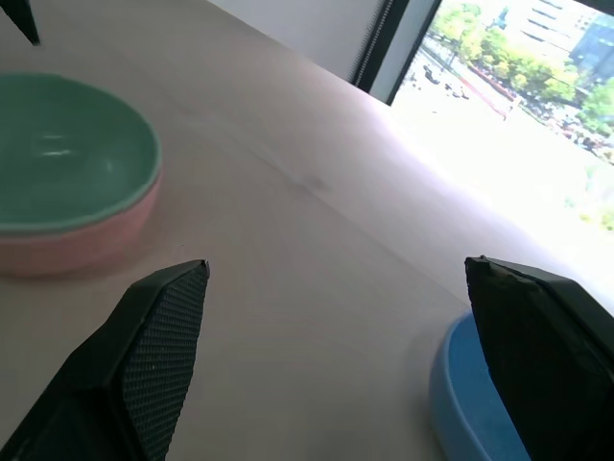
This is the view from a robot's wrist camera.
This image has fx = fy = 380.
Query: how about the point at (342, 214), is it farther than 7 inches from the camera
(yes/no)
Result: yes
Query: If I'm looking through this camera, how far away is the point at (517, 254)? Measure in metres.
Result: Somewhere near 0.430 metres.
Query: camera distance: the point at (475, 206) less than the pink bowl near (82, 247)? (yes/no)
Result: no
